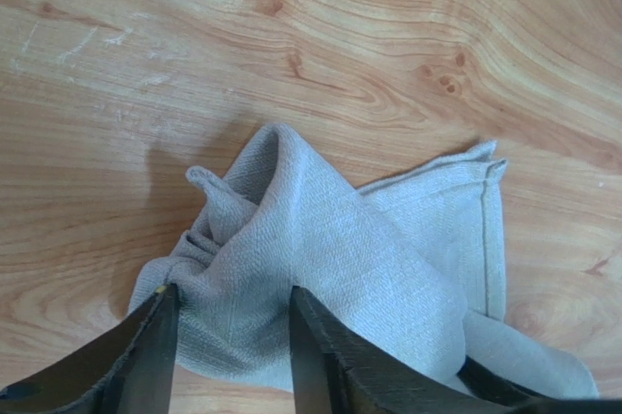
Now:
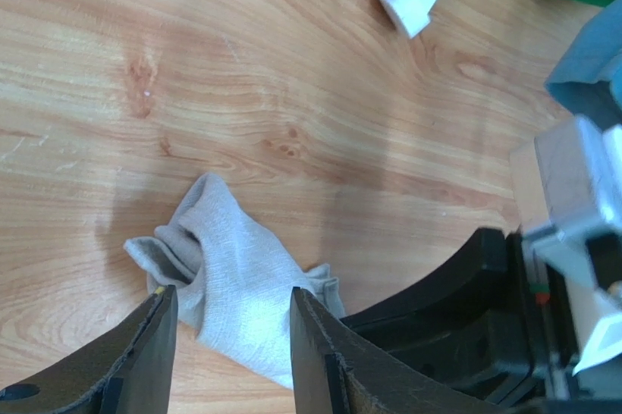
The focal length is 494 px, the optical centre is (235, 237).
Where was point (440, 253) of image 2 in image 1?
[581, 233]
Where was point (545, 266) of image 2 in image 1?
out of view
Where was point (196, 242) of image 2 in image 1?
moved
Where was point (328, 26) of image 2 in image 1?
out of view
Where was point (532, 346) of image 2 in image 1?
moved
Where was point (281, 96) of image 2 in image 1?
[458, 2]
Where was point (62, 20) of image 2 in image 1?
out of view
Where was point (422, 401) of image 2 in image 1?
on the gripper
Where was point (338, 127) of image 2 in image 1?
[516, 57]
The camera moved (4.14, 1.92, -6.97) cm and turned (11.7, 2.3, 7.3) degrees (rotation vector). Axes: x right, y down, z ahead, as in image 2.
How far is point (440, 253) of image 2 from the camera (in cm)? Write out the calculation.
Match in image 1: (581, 233)
Lens distortion: small
Corrected for the turn = (581, 233) rotated by (-11.7, -2.3, -7.3) degrees = (559, 291)
Parallax in x = 559 - 440 = 119 px
Pixels from centre = 559 - 235 = 324 px
Depth = (focal length * move right - pixels from centre * move ahead) / parallax = (494 * 4.14 - 324 * (-6.97)) / 119 = (2045.16 - (-2258.28)) / 119 = 4303.44 / 119 = 36.2 cm
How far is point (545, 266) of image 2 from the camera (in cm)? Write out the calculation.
Match in image 1: out of view, so can't triangulate
Estimated depth ≈ 18.1 cm
